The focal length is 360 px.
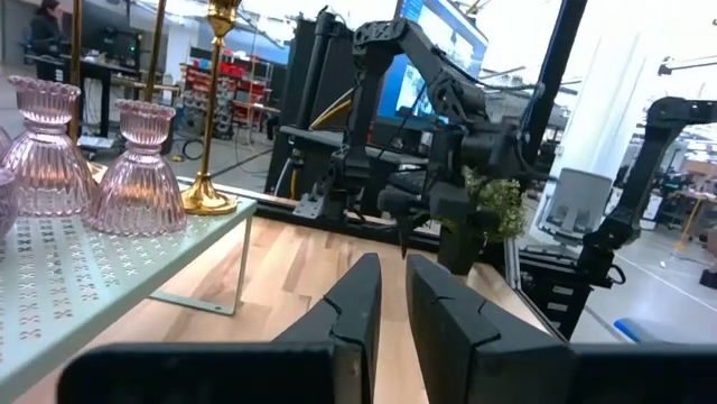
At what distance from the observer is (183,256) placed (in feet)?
0.794

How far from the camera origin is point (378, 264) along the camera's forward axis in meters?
0.098

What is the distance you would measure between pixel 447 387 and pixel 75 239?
9.85 inches

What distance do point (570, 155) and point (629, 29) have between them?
1.008 m

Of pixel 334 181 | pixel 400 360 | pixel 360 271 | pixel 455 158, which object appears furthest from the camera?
pixel 334 181

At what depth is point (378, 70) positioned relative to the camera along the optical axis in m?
0.691

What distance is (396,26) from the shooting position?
0.629 m

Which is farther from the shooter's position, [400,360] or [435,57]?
[435,57]

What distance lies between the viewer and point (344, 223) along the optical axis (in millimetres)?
741

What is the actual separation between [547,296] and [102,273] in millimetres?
761

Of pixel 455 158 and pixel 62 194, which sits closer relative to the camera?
pixel 62 194

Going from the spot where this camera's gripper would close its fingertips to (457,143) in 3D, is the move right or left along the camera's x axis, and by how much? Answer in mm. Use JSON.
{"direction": "right", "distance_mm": 129}

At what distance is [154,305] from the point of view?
383 millimetres

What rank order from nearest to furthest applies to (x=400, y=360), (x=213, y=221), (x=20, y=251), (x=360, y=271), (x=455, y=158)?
(x=360, y=271) < (x=20, y=251) < (x=213, y=221) < (x=400, y=360) < (x=455, y=158)

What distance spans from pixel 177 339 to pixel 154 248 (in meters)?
0.154

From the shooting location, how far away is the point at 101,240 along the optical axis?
0.232 meters

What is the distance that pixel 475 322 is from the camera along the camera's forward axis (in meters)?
0.065

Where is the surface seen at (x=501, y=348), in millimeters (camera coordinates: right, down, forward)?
(22, 22, 56)

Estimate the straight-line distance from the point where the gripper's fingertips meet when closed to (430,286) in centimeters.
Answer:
2.8

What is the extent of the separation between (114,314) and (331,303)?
0.526 feet

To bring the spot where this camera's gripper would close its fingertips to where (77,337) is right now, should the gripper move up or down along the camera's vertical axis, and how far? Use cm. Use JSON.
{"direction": "down", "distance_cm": 3.8}

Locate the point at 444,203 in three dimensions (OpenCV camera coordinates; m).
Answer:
(0.119, -0.003, 0.524)

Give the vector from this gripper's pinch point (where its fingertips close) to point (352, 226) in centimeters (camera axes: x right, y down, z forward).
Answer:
(-2.8, 2.2, 62.5)

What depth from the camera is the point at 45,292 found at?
173 millimetres

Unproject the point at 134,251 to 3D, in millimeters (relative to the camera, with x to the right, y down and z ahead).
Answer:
(-143, 29, 227)

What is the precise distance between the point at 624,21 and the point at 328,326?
143.80 inches

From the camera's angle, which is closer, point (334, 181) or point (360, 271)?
point (360, 271)
